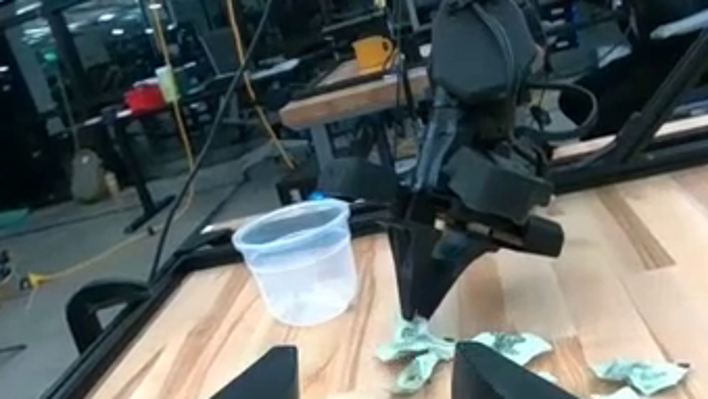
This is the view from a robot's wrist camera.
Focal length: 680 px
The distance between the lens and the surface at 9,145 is 466.3 cm.
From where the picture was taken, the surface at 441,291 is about 50.2 cm away.
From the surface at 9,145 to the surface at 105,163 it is 68.4 cm.
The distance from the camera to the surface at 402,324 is 54.0 cm.
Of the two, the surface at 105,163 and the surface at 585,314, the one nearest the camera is the surface at 585,314.
